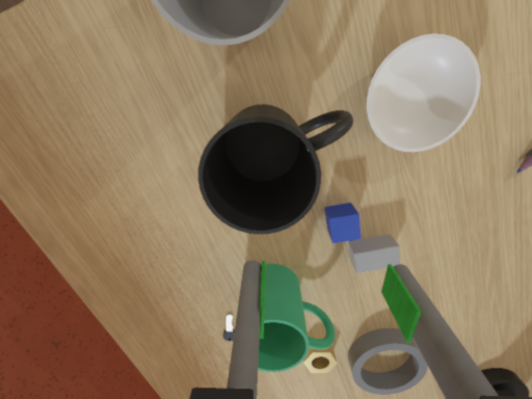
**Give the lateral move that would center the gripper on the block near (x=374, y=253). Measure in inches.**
3.1 in right

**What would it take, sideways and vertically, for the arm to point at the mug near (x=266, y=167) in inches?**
1.4 in left and 0.9 in up

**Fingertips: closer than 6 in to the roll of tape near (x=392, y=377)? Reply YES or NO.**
NO

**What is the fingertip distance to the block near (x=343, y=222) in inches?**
4.7 in

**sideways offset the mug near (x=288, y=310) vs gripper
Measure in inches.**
0.6 in left

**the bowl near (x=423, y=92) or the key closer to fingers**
The bowl

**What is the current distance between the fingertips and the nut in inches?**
11.1 in

